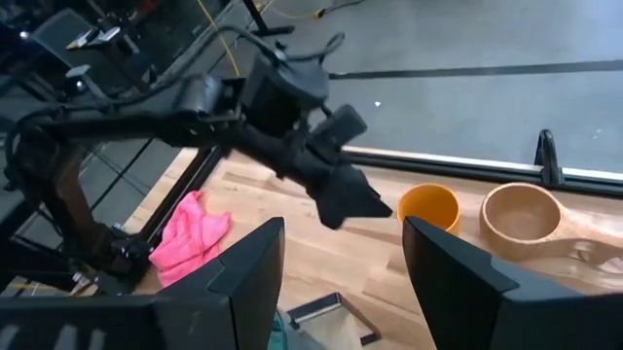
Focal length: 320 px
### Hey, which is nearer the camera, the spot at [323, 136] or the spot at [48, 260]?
spot at [323, 136]

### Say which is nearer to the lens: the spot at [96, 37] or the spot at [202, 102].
spot at [202, 102]

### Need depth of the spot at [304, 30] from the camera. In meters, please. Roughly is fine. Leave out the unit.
3.1

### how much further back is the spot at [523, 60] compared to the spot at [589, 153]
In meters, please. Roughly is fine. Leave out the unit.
0.5

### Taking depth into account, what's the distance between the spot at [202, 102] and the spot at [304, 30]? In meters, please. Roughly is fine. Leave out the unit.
3.1

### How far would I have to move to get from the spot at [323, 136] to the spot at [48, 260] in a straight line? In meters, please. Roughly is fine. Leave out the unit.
1.0

